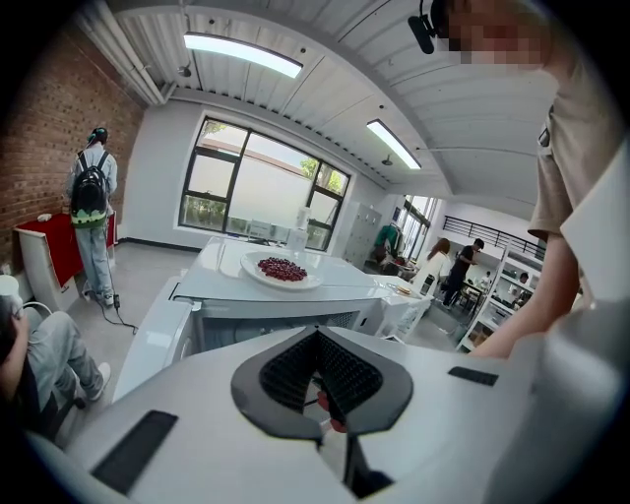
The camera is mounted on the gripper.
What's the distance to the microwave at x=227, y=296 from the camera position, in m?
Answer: about 0.166 m
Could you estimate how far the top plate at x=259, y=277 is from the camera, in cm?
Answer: about 21.7 cm
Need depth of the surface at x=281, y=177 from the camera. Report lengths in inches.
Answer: about 119.1 in
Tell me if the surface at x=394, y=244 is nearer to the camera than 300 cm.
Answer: no
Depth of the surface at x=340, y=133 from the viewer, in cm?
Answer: about 238.5 cm
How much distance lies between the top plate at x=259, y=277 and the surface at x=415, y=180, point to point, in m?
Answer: about 4.335 m
